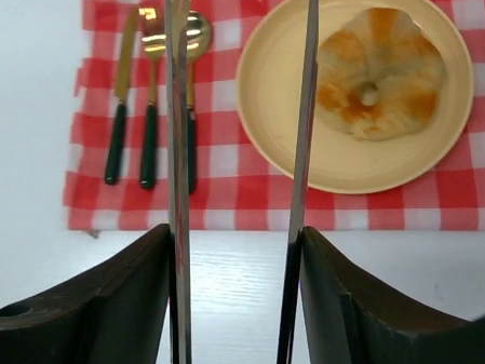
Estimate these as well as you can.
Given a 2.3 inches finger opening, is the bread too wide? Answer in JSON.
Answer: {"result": true}
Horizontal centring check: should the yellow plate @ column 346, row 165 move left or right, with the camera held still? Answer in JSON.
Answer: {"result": "left"}
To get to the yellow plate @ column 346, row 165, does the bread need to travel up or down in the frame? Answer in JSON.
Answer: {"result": "down"}
